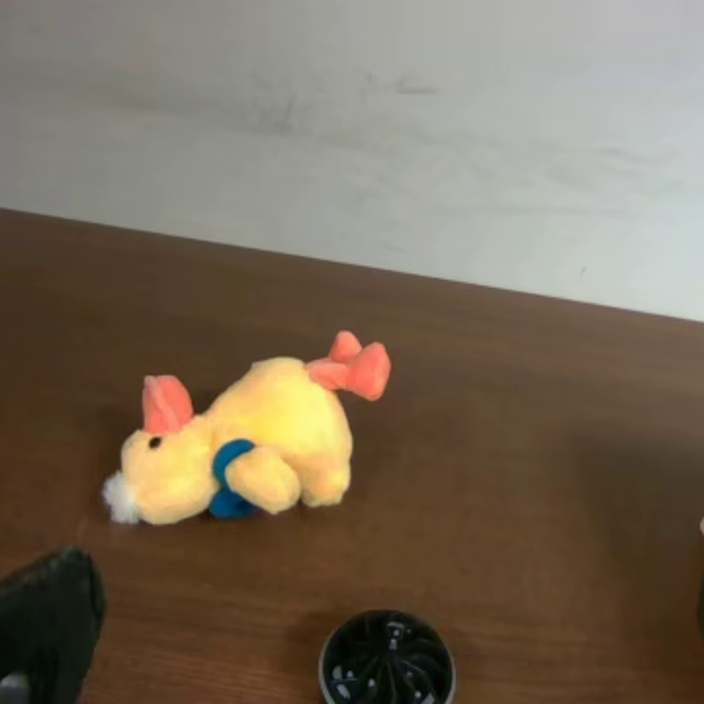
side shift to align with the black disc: Left 0.6 centimeters.
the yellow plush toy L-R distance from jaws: Left 7.7 centimeters.
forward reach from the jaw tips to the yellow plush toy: 17.6 centimeters.
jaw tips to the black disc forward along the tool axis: 9.1 centimeters.
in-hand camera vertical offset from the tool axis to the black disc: Down 13.7 centimeters.
